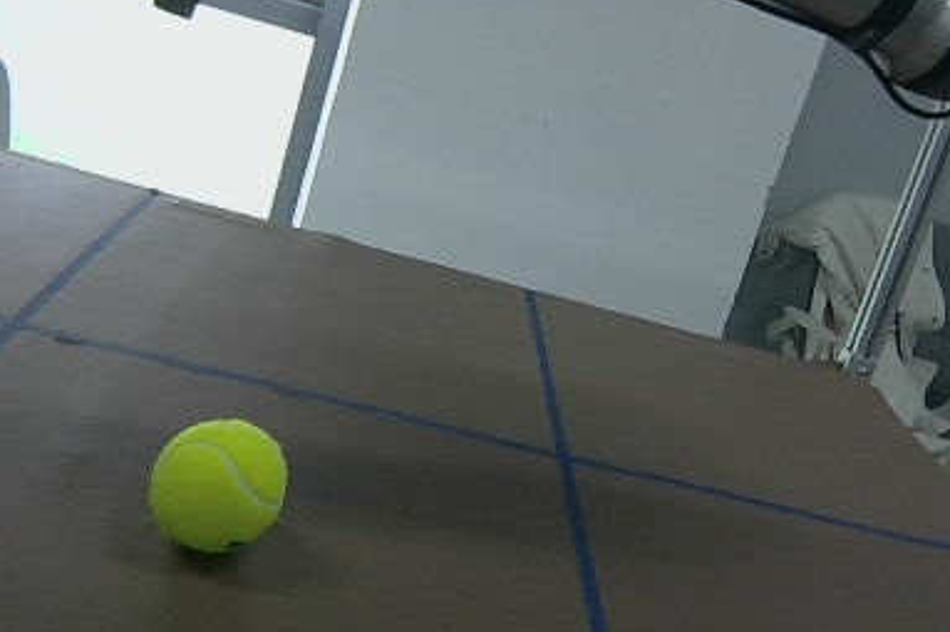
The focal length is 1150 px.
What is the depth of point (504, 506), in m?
0.756
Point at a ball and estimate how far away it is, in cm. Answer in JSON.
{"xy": [219, 479], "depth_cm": 57.9}
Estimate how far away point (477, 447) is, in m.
0.828
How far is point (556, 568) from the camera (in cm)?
70.1
